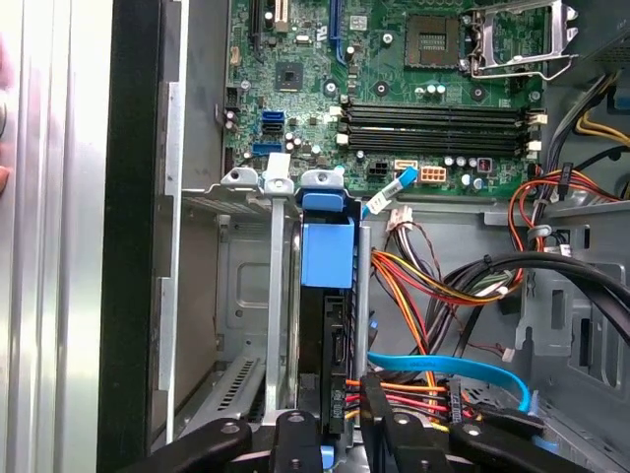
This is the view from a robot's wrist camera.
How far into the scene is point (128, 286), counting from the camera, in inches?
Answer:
~5.7 inches
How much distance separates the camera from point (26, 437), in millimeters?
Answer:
~322 millimeters
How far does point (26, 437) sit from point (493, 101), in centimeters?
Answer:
~46.7 centimeters
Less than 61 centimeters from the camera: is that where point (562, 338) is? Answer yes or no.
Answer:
yes
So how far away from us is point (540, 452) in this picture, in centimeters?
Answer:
~9.4 centimeters
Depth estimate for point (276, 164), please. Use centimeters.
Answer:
~24.3 centimeters
